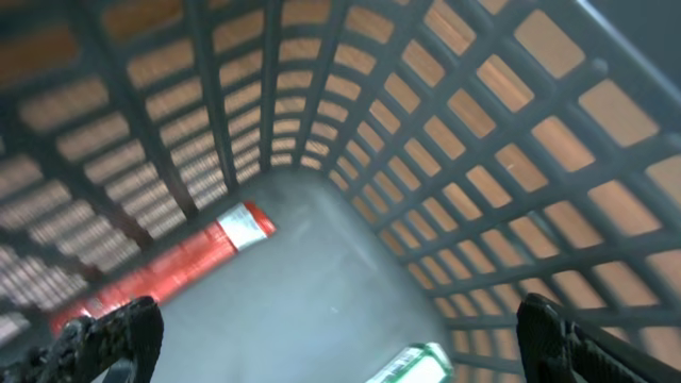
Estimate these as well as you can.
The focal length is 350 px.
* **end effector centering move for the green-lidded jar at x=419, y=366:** right by 6 cm; down by 15 cm
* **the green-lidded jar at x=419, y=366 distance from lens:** 25 cm
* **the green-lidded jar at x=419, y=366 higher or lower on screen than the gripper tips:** lower
